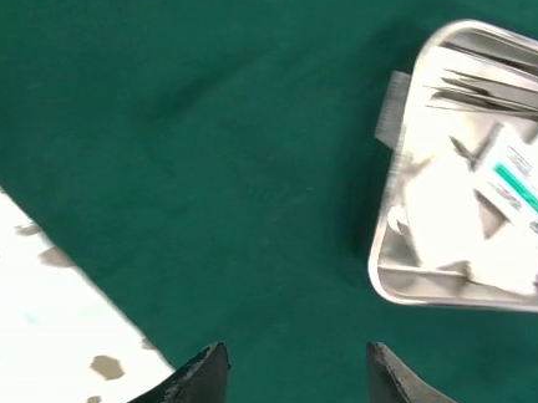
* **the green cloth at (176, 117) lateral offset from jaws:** 0.07 meters to the left
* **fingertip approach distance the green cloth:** 0.15 meters
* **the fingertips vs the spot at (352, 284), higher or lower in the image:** lower
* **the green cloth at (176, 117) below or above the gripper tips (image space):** above
